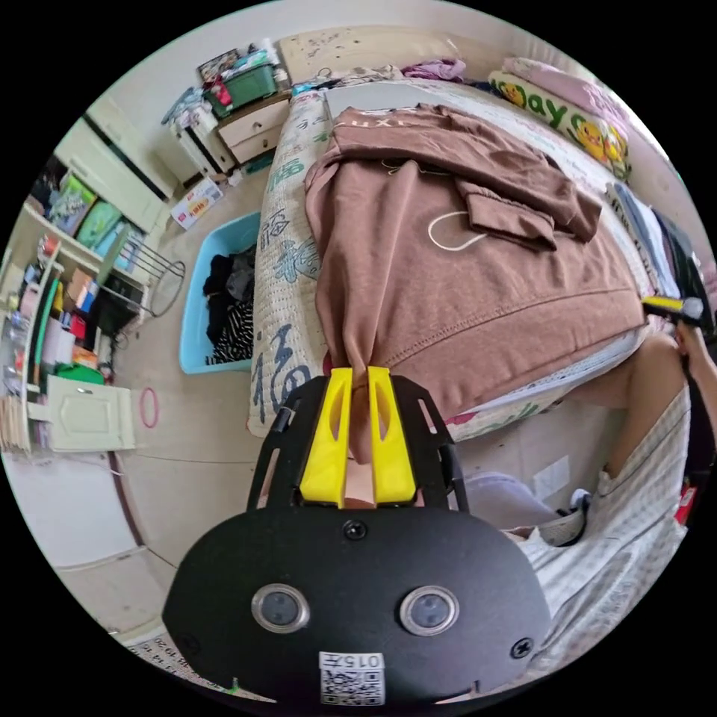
- which is deeper the spot at (517, 475) or the spot at (470, 324)
- The spot at (517, 475)
- How far does the camera sit from the spot at (375, 209)? Don't use digits.
- Twenty centimetres
- Assess if the spot at (337, 338) is at a larger distance from the camera than the spot at (297, 245). Return a boolean.
- False
- What is the Euclidean distance between the spot at (375, 209) and the spot at (532, 289)? Don't use digits.
- Nineteen centimetres
